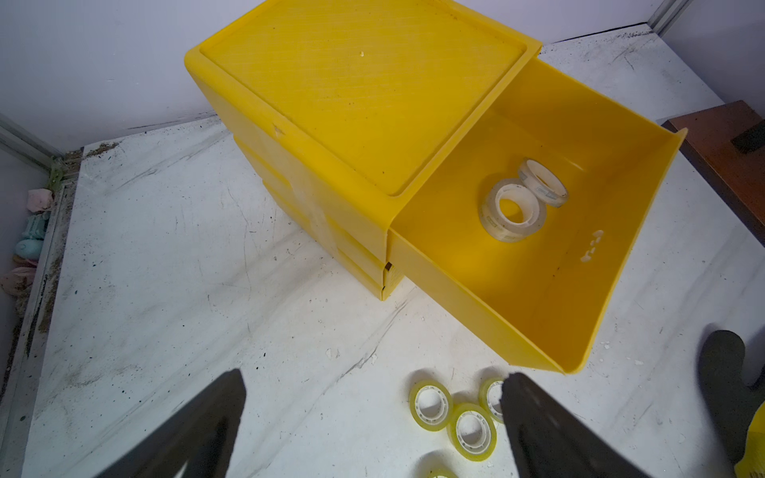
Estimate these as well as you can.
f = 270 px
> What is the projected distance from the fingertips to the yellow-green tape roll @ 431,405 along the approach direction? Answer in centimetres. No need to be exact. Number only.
13
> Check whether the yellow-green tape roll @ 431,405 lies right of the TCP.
Yes
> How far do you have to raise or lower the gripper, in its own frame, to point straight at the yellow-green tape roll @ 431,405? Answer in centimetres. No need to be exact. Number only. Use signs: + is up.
-21
